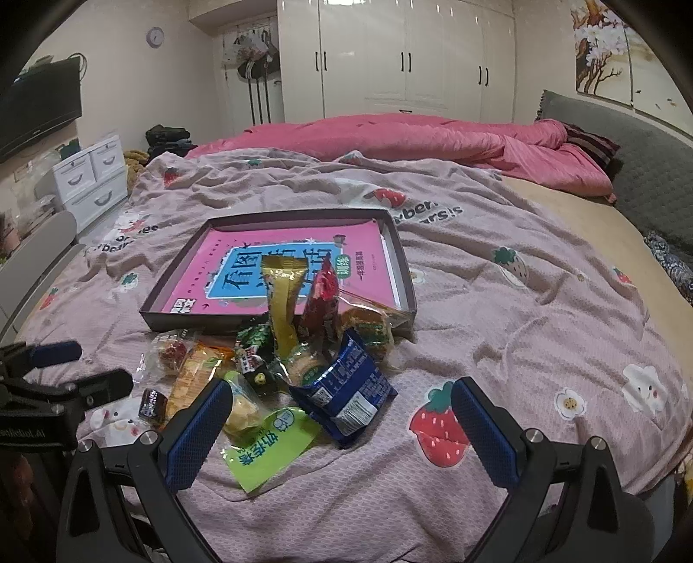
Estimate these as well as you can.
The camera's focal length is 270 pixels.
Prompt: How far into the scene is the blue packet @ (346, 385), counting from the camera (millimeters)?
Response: 175

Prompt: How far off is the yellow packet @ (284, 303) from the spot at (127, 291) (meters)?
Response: 0.311

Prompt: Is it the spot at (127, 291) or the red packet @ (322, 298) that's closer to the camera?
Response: red packet @ (322, 298)

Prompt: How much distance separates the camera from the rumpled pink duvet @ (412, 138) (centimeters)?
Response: 70.0

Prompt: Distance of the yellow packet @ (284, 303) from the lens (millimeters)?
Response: 200

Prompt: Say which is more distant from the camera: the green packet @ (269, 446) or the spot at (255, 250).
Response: spot at (255, 250)

